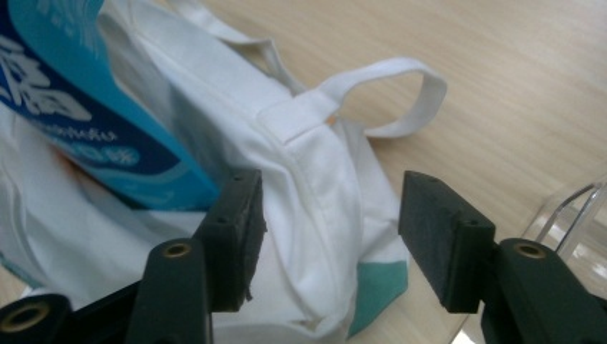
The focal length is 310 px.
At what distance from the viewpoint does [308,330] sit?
4.76 inches

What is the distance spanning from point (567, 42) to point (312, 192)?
291mm

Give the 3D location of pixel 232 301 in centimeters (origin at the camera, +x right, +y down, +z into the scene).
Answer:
(-1.6, 3.0, 7.3)

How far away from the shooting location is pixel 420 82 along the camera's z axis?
0.269m

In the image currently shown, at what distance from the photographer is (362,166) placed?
0.657ft

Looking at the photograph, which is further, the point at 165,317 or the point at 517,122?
the point at 517,122

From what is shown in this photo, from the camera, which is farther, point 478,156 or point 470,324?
point 478,156

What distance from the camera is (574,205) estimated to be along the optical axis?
210 mm

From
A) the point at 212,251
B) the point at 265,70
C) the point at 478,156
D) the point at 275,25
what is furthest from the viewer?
the point at 275,25

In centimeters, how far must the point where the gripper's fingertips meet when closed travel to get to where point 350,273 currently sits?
4.7

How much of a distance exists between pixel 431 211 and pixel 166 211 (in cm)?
15.5

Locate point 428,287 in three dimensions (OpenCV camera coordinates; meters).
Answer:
(0.079, 0.071, 0.193)

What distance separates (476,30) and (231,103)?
0.854ft

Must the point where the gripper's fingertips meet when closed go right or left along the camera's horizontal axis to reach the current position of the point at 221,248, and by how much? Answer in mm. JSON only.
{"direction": "left", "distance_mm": 27}

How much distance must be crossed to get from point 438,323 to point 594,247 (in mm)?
114

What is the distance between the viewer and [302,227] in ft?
0.526

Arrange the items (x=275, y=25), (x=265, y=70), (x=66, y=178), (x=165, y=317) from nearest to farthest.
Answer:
1. (x=165, y=317)
2. (x=66, y=178)
3. (x=265, y=70)
4. (x=275, y=25)

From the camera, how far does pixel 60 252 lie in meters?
0.177

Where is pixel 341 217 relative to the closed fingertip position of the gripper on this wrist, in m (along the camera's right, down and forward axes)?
(0.010, 0.013, 0.041)

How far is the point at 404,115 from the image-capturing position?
0.781ft

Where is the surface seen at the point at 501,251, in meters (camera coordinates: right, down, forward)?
(0.043, 0.017, 0.066)

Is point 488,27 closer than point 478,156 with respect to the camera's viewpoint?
No

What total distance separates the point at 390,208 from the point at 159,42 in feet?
0.580

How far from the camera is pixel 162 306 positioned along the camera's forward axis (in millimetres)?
53

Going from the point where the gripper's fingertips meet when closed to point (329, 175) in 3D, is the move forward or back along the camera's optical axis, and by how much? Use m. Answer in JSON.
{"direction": "forward", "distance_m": 0.046}

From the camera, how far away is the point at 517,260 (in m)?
0.062

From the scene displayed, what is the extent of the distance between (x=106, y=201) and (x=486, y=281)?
0.194 meters
